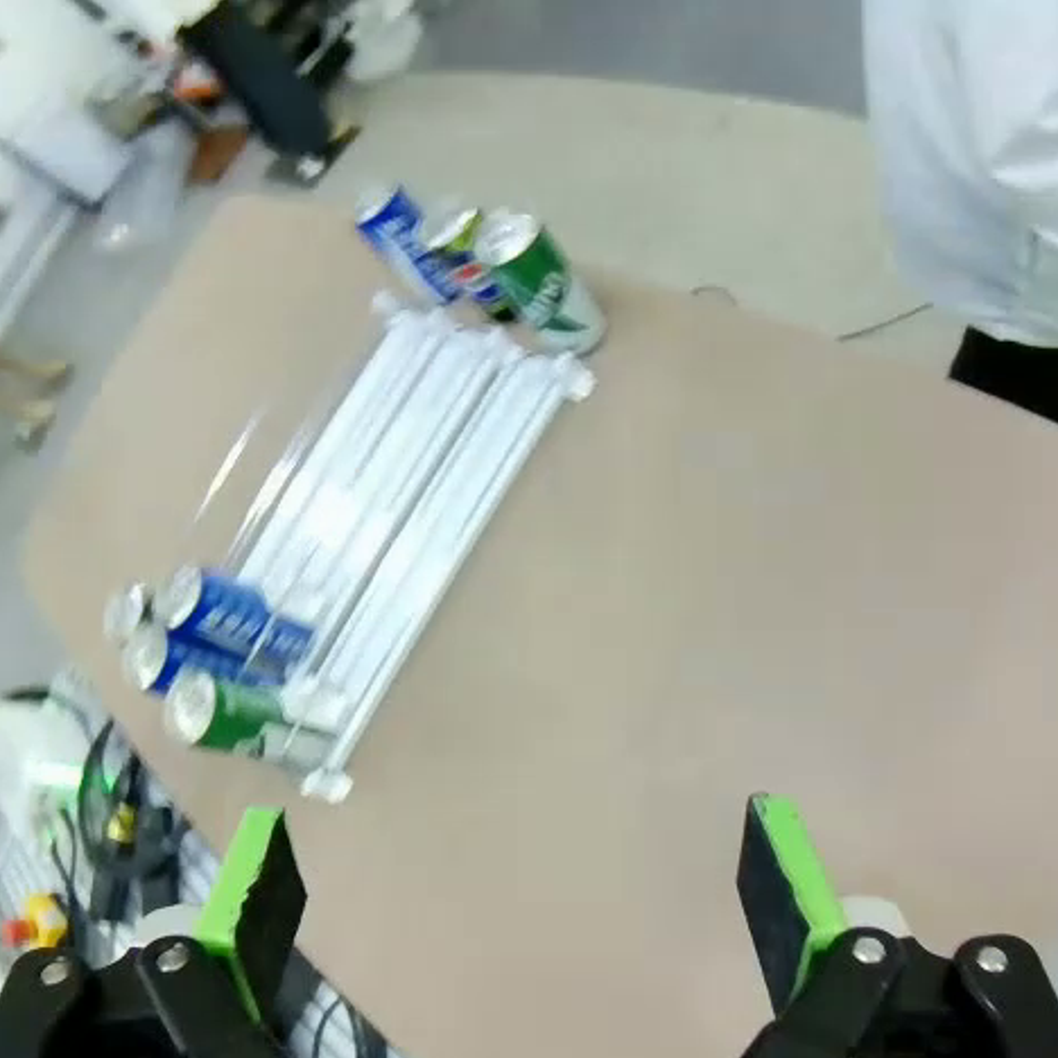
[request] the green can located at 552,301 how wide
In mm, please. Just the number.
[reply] 48
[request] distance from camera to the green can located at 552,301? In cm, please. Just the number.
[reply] 58.4
